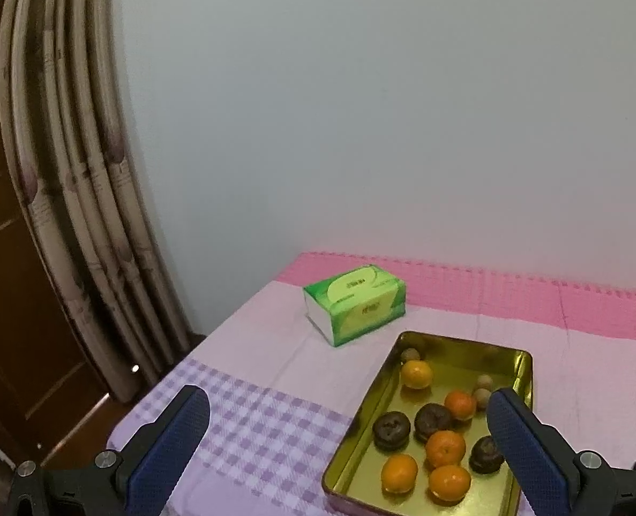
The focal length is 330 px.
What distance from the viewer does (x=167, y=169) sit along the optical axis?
0.937 m

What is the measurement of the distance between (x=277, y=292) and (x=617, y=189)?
67.4cm

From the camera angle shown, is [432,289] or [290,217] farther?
[290,217]

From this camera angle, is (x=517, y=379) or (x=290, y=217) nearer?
(x=517, y=379)

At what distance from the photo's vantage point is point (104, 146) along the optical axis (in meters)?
0.922

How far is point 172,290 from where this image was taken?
1230 mm

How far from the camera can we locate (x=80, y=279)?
0.902m

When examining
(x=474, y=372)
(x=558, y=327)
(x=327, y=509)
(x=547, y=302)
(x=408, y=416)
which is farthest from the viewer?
(x=547, y=302)

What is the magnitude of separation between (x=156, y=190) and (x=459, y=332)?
1.004 metres

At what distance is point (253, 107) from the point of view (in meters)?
0.692

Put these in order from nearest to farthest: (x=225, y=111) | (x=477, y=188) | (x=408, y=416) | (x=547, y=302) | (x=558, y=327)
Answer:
1. (x=408, y=416)
2. (x=558, y=327)
3. (x=547, y=302)
4. (x=477, y=188)
5. (x=225, y=111)

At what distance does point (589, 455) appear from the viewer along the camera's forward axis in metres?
0.051

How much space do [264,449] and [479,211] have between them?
52.4 cm

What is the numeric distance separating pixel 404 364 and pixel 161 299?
41.77 inches

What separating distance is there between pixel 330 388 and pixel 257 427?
0.107 m

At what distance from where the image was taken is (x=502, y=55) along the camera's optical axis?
408mm

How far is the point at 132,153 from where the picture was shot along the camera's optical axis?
999 millimetres

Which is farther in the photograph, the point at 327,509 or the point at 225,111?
the point at 225,111

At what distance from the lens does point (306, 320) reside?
0.543 metres

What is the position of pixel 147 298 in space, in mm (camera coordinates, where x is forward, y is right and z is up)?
(1122, -646, -139)

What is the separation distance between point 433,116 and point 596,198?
32.8 centimetres

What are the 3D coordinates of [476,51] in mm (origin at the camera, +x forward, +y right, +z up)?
(427, 252, 357)

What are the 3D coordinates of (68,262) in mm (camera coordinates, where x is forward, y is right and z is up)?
(855, -818, 10)
